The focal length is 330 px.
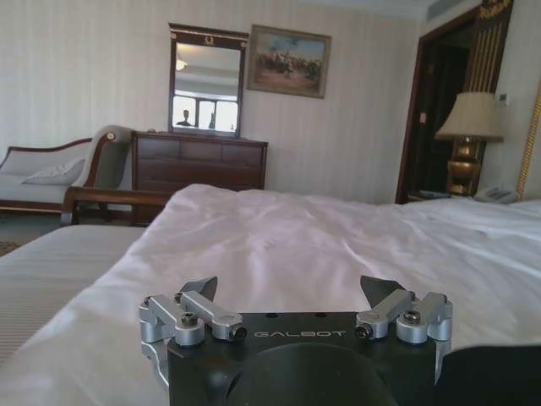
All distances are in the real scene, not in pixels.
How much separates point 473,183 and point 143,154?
2613 millimetres

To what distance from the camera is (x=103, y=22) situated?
2967 mm

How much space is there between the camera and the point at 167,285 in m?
0.44

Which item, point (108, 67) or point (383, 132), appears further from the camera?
point (383, 132)

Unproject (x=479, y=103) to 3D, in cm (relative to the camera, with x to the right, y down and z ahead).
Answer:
(140.6, -70.1, 224.2)

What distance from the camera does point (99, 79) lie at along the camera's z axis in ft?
9.96

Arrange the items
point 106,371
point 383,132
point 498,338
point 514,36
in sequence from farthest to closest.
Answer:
point 383,132 → point 514,36 → point 498,338 → point 106,371

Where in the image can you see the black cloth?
(500, 371)

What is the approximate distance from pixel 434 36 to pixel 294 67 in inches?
53.98

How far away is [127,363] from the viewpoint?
276 millimetres

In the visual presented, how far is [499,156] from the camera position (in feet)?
7.82

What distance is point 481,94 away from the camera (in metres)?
2.24

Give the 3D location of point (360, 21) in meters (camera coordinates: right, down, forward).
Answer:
(0.891, -1.866, 3.335)

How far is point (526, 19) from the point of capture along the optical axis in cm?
222.2

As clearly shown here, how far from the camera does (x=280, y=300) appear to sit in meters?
0.46

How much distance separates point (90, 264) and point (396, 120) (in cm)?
336.6

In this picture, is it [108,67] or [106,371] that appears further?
[108,67]

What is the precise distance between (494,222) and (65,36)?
138.36 inches
